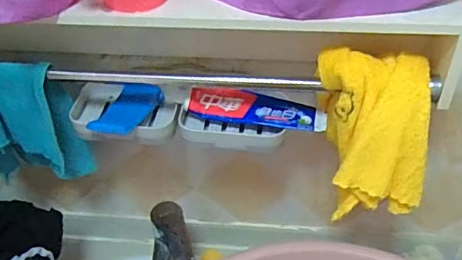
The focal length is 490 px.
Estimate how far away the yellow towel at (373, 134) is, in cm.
50.9
